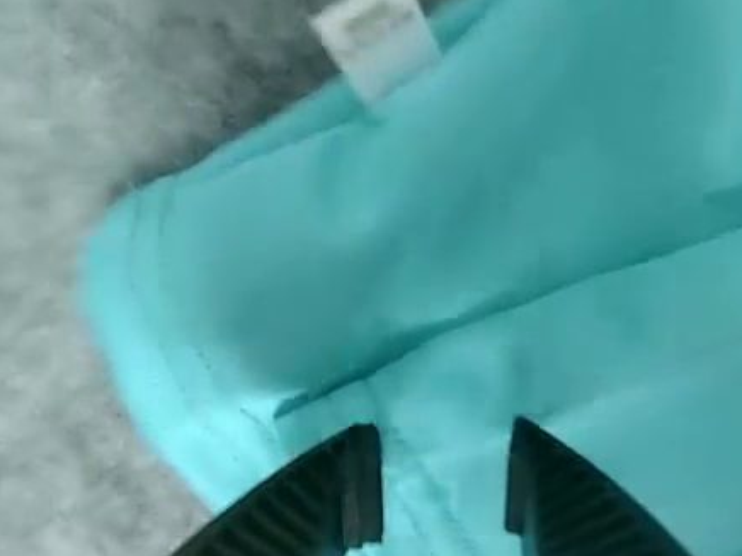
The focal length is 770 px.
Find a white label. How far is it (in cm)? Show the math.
Position in the image: (376, 34)
Opposite edges: (338, 63), (421, 10)
Size in the image = √((421 - 338)² + (63 - 10)²) = 98 px
Actual size ≈ 1.6 cm
Distance = focal length · actual size / size in the image = 770 · 1.6 / 98 = 12.6 cm
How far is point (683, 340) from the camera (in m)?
0.13
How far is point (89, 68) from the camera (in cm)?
12.8
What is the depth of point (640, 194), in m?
0.13
